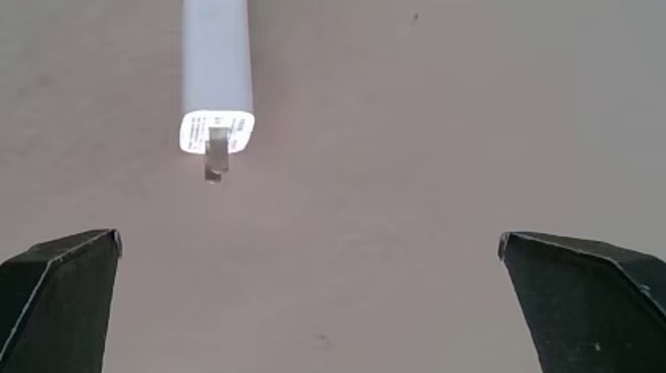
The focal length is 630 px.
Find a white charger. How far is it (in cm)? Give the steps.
Location: (218, 119)
Edge pixels: (183, 85), (251, 87)
Apparent size = √((251 − 183)² + (87 − 85)²) = 68 px
Actual size ≈ 2.3 cm
Distance = focal length × actual size / apparent size = 630 × 2.3 / 68 = 21.3 cm
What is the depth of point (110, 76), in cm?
24.6
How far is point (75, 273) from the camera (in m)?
0.084
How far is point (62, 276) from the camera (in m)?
0.079
